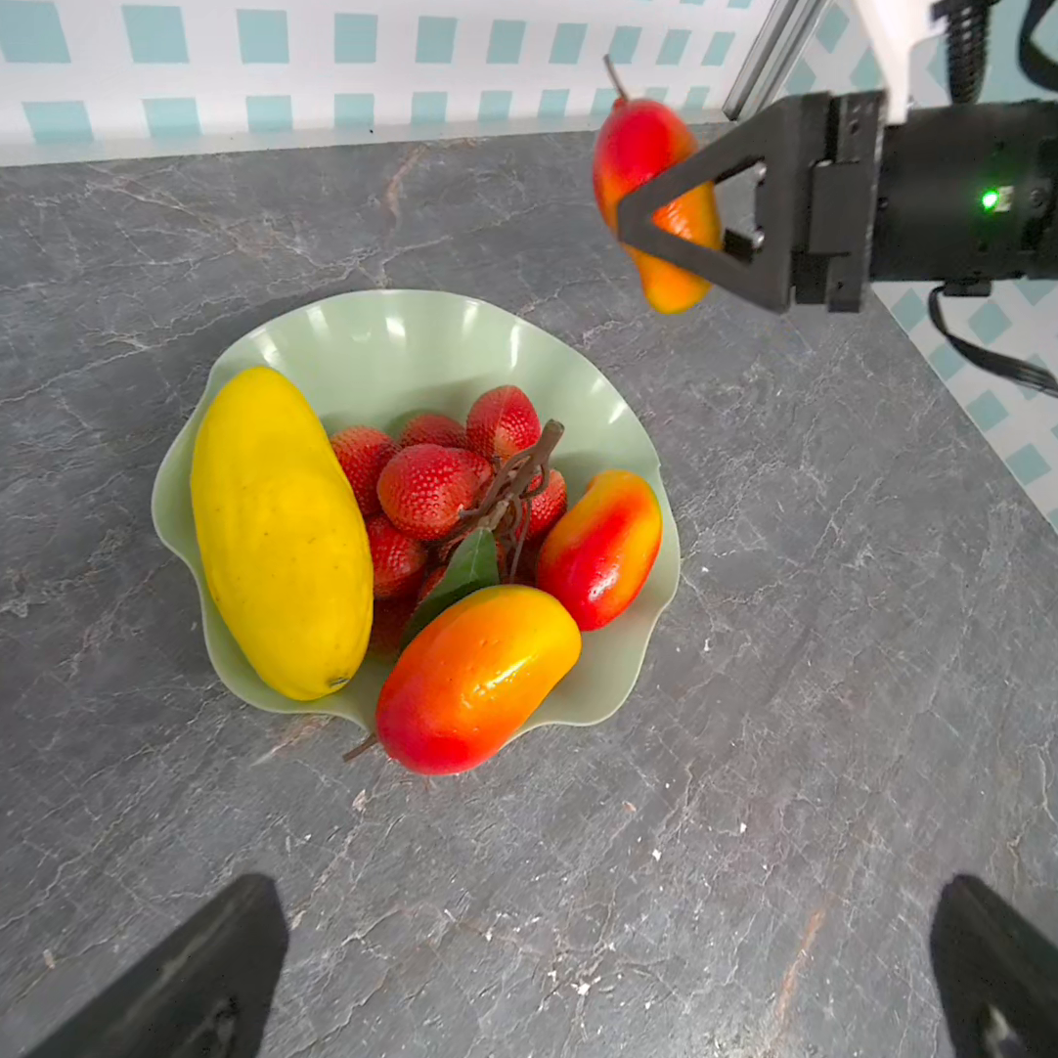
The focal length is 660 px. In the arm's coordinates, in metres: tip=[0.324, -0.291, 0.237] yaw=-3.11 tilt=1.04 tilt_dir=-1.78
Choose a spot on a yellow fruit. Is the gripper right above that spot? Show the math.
Yellow fruit: pixel (283, 540)
Going straight down, the gripper lands at: (405, 941)
Gap right in the image ≈ -0.069 m
Gap up in the image ≈ 0.113 m
Image right, in the arm's axes = (cos(yaw), sin(yaw)) = (cos(-3.11), sin(-3.11)) = (-1.000, -0.032)
Image up, in the arm's axes = (-sin(yaw), cos(yaw)) = (0.032, -1.000)
Move = gap right × image right + gap up × image up = -0.069 × (-1.000, -0.032) + 0.113 × (0.032, -1.000) = (0.073, -0.111) m
Target = tip + move = (0.324, -0.291) + (0.073, -0.111) = (0.397, -0.402) m
Distance to move = √(0.073² + (-0.111)²) = 0.133 m
Lined up (within 0.02 m)? 0.133 ≥ 0.02, so no
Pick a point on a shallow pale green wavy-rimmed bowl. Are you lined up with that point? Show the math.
Shallow pale green wavy-rimmed bowl: pixel (380, 352)
Going straight down, the gripper lands at: (405, 941)
Gap right in the image ≈ -0.053 m
Gap up in the image ≈ 0.249 m
Image right, in the arm's axes = (cos(yaw), sin(yaw)) = (cos(-3.11), sin(-3.11)) = (-1.000, -0.032)
Image up, in the arm's axes = (-sin(yaw), cos(yaw)) = (0.032, -1.000)
Move = gap right × image right + gap up × image up = -0.053 × (-1.000, -0.032) + 0.249 × (0.032, -1.000) = (0.061, -0.247) m
Target = tip + move = (0.324, -0.291) + (0.061, -0.247) = (0.385, -0.538) m
Distance to move = √(0.061² + (-0.247)²) = 0.254 m
Lined up (within 0.02 m)? 0.254 ≥ 0.02, so no
